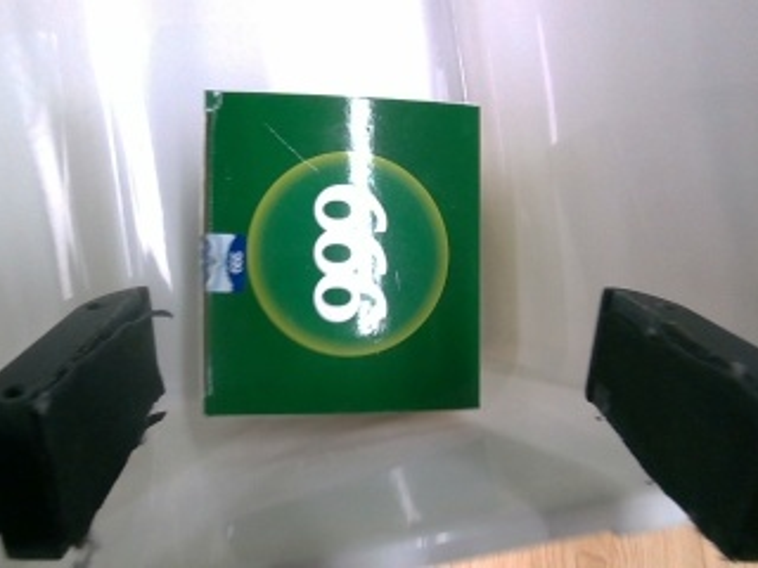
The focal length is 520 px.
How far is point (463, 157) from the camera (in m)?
0.145
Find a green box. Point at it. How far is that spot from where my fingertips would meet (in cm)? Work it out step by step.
Where the fingertips would meet: pixel (371, 313), depth ≈ 11.2 cm
Green box: pixel (339, 247), depth ≈ 13.9 cm
Ahead = object depth - fingertip depth = 13.9 - 11.2 = 2.7 cm
Right of the fingertips ≈ -0.6 cm
Down from the fingertips ≈ -1.6 cm
Distance = √(ahead² + right² + down²) = √(2.7² + (-0.6)² + (-1.6)²) = 3.2 cm
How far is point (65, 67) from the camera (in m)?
0.201
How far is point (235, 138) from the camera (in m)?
0.137
